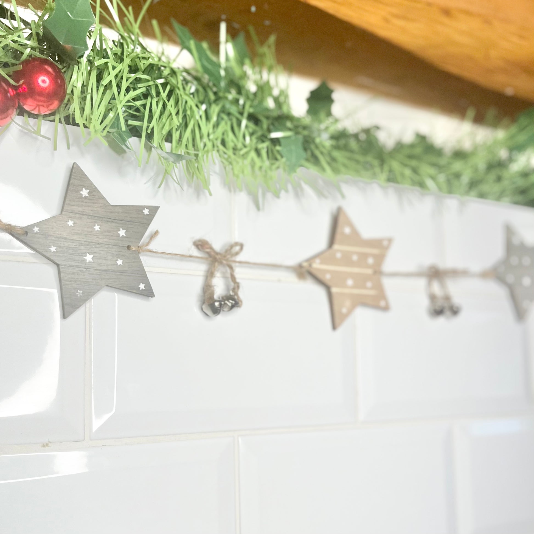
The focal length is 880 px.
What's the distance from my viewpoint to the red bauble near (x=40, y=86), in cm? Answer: 47.2
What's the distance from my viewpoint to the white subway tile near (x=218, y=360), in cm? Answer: 54.0
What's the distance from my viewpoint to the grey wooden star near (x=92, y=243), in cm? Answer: 49.7
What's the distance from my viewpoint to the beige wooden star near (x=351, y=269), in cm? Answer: 59.2
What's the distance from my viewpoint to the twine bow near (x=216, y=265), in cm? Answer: 53.8
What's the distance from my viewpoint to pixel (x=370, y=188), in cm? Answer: 62.2
